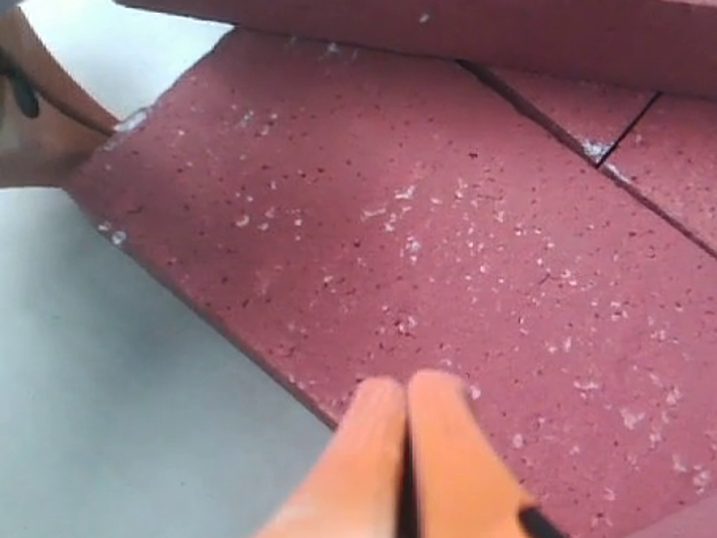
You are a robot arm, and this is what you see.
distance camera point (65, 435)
27.3 cm
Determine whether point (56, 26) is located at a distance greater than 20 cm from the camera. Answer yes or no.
yes
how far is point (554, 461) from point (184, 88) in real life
16.5 cm
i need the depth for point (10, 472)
27.0 cm
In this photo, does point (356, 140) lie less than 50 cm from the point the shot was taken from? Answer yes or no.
yes
